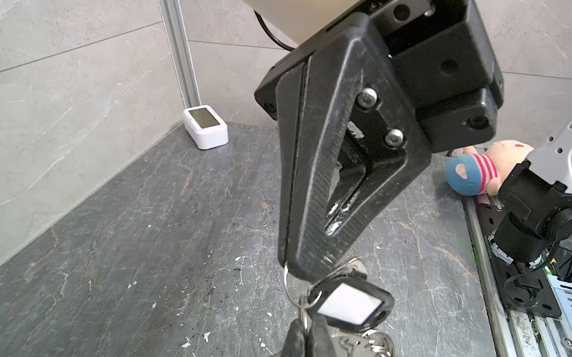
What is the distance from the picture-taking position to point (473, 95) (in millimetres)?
103

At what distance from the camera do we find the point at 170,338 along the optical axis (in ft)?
1.189

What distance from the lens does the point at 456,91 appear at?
10.6 cm

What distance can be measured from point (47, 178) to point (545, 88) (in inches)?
38.63

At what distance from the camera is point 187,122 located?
28.17 inches

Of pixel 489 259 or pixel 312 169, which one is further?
pixel 489 259

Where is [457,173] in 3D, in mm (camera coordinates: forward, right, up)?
(510, 331, 9)

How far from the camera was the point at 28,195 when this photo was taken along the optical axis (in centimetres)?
50.4

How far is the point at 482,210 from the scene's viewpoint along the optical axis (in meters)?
0.490

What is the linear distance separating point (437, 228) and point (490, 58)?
0.436 metres

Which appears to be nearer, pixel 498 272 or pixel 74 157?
pixel 498 272

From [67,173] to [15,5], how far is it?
0.840 feet

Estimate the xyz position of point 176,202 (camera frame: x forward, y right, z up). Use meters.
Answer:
(0.551, -0.205, -0.042)

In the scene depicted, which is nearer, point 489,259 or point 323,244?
point 323,244

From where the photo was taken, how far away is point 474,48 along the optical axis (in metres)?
0.093

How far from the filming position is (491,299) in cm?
37.2

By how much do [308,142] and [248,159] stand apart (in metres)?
0.564
